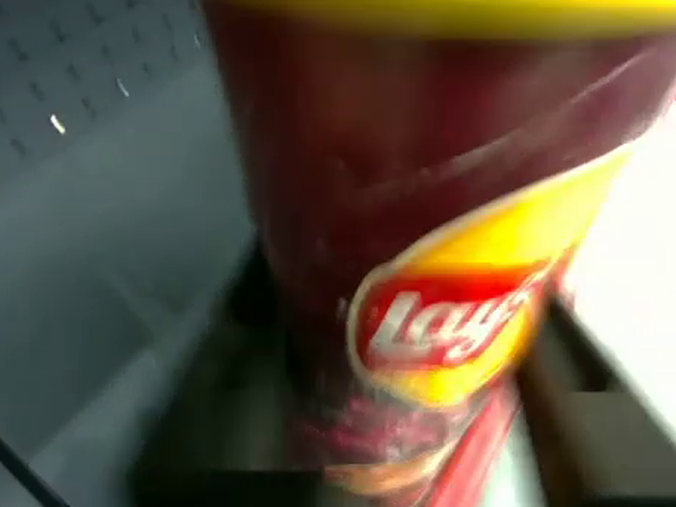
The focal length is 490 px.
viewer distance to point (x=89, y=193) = 29.0 cm
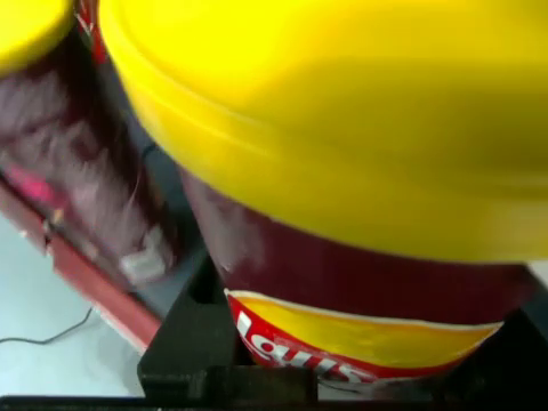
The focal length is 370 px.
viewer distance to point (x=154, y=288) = 30.8 cm
